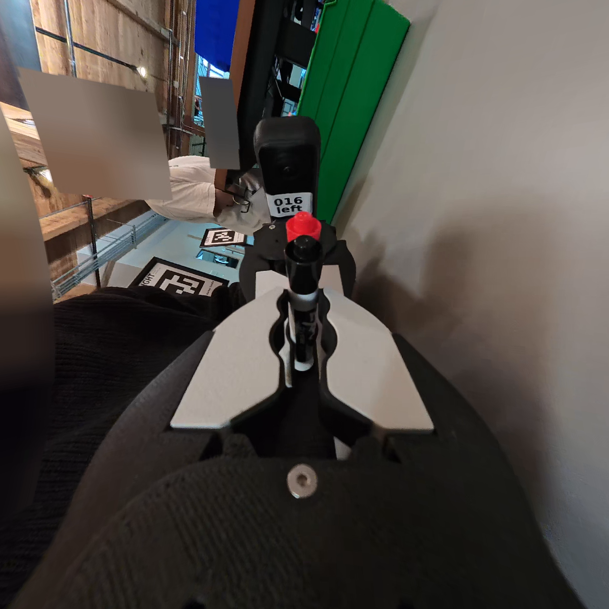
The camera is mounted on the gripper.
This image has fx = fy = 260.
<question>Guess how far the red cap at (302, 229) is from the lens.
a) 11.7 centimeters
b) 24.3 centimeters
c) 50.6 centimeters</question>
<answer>a</answer>
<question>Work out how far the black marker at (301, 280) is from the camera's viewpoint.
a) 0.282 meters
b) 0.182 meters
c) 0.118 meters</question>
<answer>c</answer>
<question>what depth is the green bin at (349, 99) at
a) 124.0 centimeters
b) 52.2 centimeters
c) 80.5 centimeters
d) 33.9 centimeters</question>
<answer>d</answer>
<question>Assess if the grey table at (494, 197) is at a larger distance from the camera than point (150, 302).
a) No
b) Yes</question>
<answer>a</answer>
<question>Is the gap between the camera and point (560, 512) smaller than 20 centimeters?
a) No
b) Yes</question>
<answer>b</answer>
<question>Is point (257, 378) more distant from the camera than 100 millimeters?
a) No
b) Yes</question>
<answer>a</answer>
